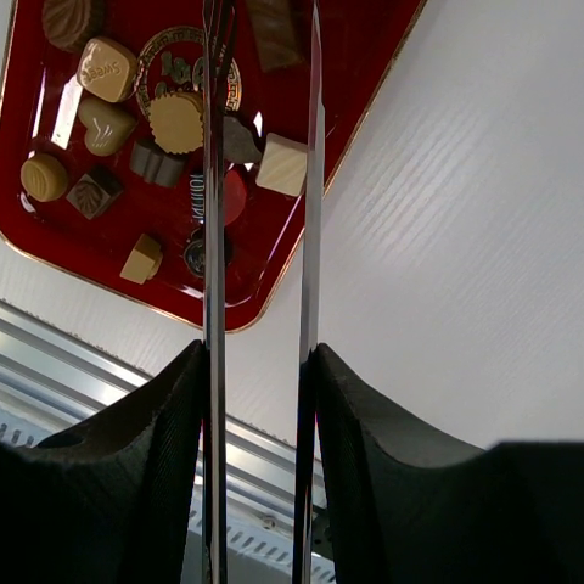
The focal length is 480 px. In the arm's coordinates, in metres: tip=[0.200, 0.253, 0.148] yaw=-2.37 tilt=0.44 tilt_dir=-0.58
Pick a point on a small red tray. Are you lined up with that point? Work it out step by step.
Small red tray: pixel (365, 33)
Going straight down, the gripper lands at: (286, 224)
Offset right in the image ~ 0.035 m
Offset up in the image ~ 0.094 m
Image right, in the arm's axes = (cos(yaw), sin(yaw)) = (cos(-2.37), sin(-2.37)) = (-0.717, -0.697)
Image up, in the arm's axes = (-sin(yaw), cos(yaw)) = (0.697, -0.717)
Move = offset right * image right + offset up * image up = 0.035 * (-0.717, -0.697) + 0.094 * (0.697, -0.717) = (0.040, -0.092) m
New position = tip + move = (0.200, 0.253) + (0.040, -0.092) = (0.240, 0.161) m
Length of the move = sqrt(0.040**2 + (-0.092)**2) = 0.100 m
Lined up (within 0.02 m)? 0.100 >= 0.02, so no
